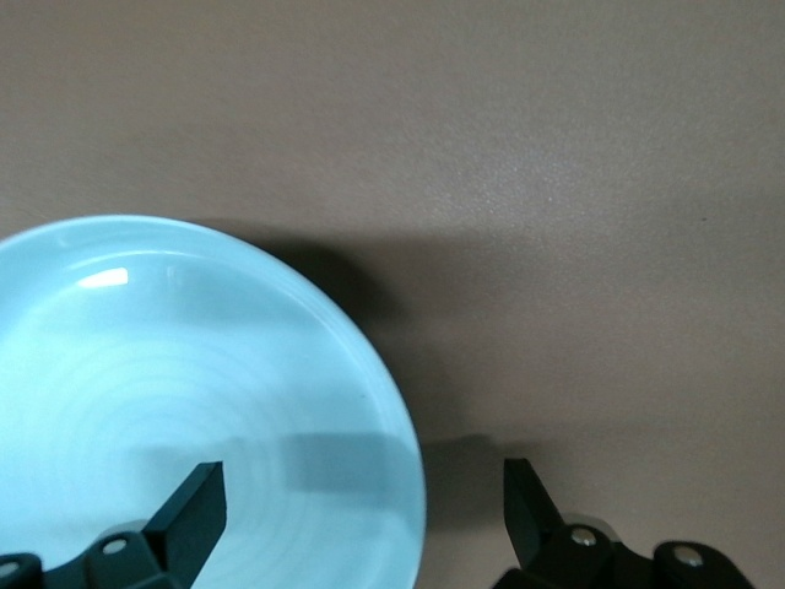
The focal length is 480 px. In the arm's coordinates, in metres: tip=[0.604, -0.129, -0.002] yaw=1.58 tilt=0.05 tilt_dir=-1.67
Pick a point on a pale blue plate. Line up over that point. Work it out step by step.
Pale blue plate: pixel (185, 379)
Where the gripper would land: (364, 469)
Gap right in the image: about -0.059 m
Gap up in the image: about 0.034 m
Image right, in the arm's axes = (cos(yaw), sin(yaw)) = (cos(1.58), sin(1.58)) = (-0.009, 1.000)
Image up, in the arm's axes = (-sin(yaw), cos(yaw)) = (-1.000, -0.009)
Move = gap right * image right + gap up * image up = -0.059 * (-0.009, 1.000) + 0.034 * (-1.000, -0.009) = (-0.033, -0.059) m
Target = tip + move = (0.604, -0.129) + (-0.033, -0.059) = (0.571, -0.188) m
Distance to move = sqrt((-0.033)^2 + (-0.059)^2) = 0.068 m
Lined up already (within 0.02 m)? 0.068 >= 0.02, so no
